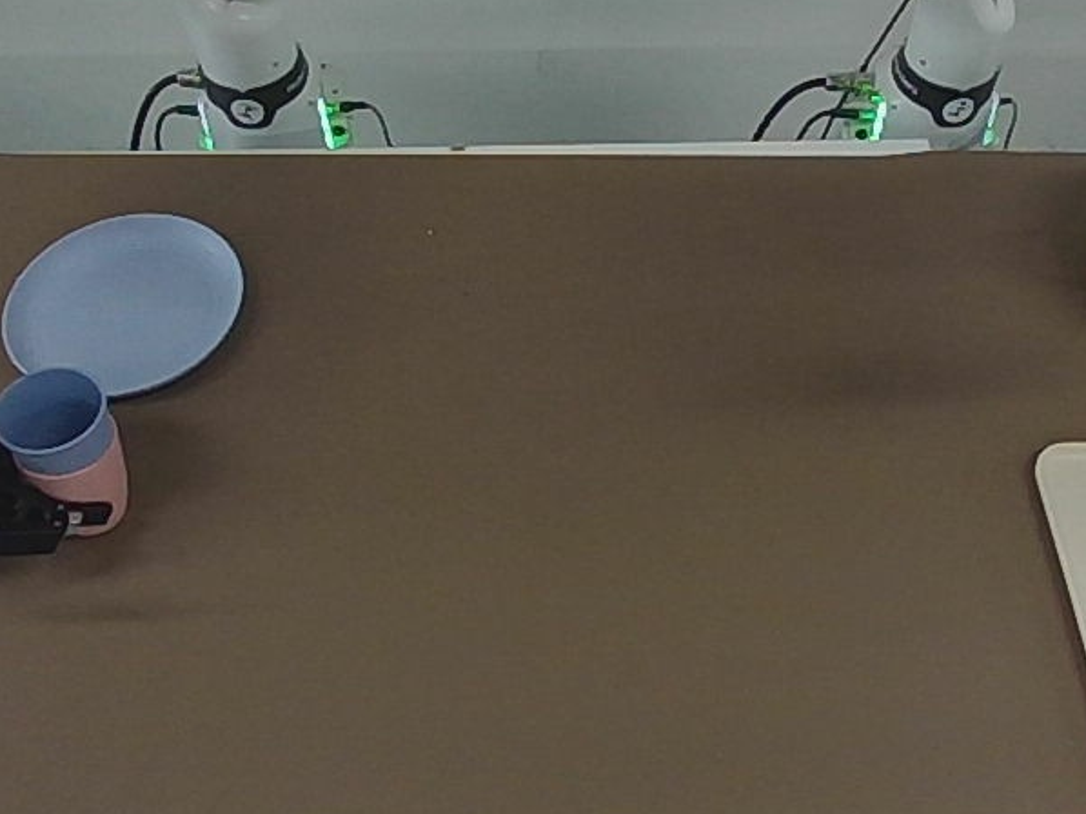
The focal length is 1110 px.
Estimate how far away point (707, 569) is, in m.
0.96
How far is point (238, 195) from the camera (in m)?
1.21
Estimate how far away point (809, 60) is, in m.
1.94
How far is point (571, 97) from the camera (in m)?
1.98
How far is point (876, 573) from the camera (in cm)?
95.9
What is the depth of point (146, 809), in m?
0.83
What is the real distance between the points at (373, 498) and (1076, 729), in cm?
61.3
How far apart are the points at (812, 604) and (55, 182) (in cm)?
91.0
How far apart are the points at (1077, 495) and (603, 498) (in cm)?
42.4
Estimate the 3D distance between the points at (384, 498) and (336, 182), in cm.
40.4
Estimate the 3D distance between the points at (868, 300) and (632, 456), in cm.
30.8
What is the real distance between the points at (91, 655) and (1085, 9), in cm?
176.8
